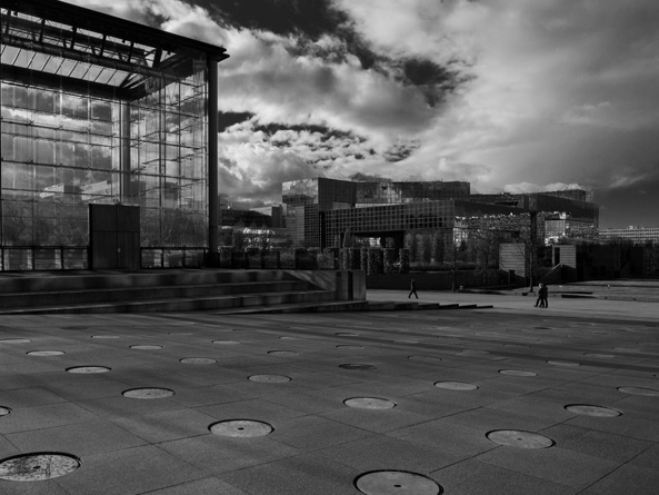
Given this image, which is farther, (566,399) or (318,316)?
(318,316)

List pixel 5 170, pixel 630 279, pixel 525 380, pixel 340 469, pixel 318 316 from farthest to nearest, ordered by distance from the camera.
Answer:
pixel 630 279
pixel 5 170
pixel 318 316
pixel 525 380
pixel 340 469

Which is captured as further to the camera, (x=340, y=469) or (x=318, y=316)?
(x=318, y=316)

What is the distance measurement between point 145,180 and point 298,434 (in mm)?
31264

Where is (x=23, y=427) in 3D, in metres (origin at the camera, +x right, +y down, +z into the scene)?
(-2.76, 1.63, 4.86)

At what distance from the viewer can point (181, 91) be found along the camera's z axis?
34971 mm

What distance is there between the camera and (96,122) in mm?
33690

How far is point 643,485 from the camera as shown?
420 cm

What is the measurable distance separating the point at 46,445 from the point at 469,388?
16.8 ft

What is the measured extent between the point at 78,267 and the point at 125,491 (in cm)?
2739

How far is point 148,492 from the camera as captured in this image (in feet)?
11.9

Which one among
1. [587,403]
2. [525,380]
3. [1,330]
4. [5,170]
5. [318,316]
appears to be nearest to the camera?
[587,403]

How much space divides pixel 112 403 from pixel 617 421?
17.6ft

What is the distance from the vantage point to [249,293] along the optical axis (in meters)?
23.3

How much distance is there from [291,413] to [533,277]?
64.7 metres

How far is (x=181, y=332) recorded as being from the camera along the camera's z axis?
12489 mm

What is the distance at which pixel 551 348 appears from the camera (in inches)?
492

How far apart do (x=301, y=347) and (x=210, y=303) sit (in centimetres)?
948

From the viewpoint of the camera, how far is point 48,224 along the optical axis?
30.0m

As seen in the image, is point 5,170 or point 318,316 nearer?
point 318,316

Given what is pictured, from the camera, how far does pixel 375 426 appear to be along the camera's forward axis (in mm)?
5444

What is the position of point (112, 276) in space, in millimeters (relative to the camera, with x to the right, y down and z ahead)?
(-8245, 1119, 20968)

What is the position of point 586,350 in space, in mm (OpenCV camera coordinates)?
(5483, 2244, 12346)
